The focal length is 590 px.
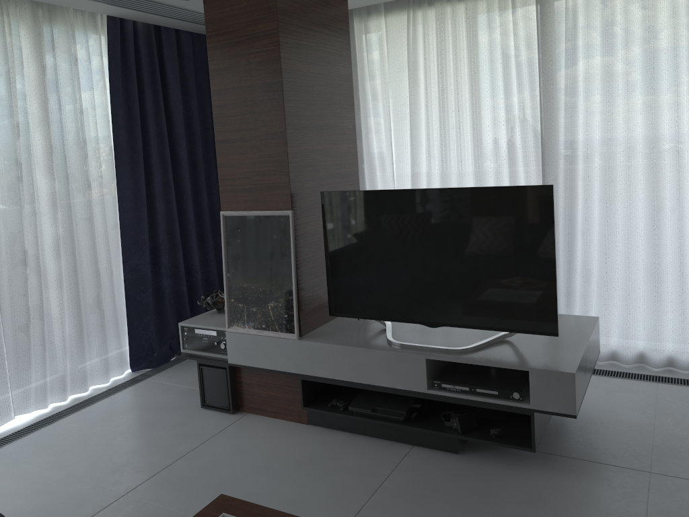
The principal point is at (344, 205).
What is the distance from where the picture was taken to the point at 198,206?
16.2ft

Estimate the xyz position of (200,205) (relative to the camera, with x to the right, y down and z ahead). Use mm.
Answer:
(-1196, 2, 4948)

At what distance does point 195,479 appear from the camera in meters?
2.82

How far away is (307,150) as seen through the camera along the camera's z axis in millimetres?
3340

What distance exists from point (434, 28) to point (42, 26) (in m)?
2.61

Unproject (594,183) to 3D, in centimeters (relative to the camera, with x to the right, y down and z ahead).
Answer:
(162, -14, 386)

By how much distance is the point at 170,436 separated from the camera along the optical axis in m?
3.29

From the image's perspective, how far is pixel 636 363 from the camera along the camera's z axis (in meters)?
3.87

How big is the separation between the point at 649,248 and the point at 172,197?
3.39m

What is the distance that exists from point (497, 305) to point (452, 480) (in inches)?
32.3

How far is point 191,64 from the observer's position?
4.85 metres

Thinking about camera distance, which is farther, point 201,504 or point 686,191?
point 686,191

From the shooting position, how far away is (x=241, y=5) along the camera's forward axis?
321 cm

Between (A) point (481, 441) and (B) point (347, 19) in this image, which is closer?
(A) point (481, 441)

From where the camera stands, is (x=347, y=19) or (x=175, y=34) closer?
(x=347, y=19)

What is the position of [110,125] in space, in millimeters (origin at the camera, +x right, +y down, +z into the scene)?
(-1649, -561, 4179)

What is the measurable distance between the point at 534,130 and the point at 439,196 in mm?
1406

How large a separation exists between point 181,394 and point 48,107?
2.02m

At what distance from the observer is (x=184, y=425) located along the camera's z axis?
3.41 metres

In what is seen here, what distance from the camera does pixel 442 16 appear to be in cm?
419

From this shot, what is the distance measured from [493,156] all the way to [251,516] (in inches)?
116

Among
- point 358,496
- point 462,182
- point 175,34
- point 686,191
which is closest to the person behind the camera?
point 358,496

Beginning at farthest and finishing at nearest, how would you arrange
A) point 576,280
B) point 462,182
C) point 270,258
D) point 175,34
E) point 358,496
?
point 175,34 > point 462,182 > point 576,280 > point 270,258 > point 358,496
